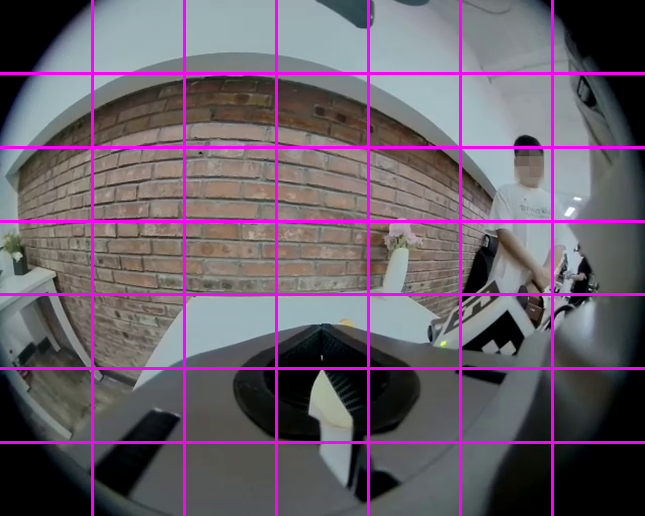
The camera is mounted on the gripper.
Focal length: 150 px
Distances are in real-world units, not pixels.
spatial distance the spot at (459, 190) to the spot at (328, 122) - 33.3 in.
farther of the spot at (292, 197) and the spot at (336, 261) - The spot at (336, 261).
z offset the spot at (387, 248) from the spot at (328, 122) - 7.9 in.
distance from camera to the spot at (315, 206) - 18.2 in.
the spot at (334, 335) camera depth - 3.5 in.
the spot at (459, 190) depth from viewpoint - 26.9 in.
